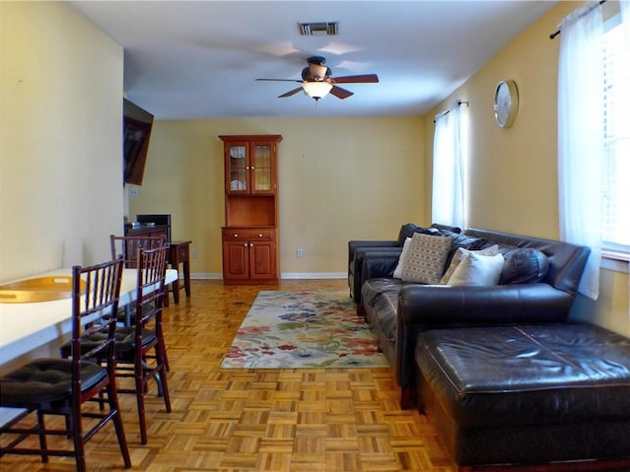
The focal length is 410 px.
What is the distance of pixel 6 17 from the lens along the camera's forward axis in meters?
2.07

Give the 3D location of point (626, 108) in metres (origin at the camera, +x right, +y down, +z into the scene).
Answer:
(1.55, -0.63, 2.06)

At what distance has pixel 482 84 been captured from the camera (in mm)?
3793

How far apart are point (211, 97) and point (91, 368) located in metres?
3.78

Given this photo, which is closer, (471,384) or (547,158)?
(471,384)

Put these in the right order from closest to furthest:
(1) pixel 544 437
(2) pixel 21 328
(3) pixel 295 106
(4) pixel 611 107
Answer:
(2) pixel 21 328 → (1) pixel 544 437 → (4) pixel 611 107 → (3) pixel 295 106

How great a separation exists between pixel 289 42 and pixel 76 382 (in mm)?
2702

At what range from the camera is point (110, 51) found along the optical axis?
121 inches

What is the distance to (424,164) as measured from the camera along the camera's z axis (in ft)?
19.8

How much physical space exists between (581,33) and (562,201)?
3.00 ft

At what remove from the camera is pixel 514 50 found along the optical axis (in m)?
3.17

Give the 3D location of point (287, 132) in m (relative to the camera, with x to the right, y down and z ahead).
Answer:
(-0.40, -1.51, 6.04)

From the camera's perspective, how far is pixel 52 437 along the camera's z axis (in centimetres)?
193

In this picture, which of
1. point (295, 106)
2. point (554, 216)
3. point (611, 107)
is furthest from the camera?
point (295, 106)

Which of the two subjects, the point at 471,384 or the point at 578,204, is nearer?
the point at 471,384

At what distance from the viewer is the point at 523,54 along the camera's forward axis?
303 cm

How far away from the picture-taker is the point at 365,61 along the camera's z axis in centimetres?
362

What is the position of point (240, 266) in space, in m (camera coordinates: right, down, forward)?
(-1.03, 0.42, 5.69)

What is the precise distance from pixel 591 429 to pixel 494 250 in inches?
53.3

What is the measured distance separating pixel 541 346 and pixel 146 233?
142 inches

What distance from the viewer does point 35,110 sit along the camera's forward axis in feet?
7.46

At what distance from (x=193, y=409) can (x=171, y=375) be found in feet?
1.67

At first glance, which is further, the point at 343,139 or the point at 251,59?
the point at 343,139
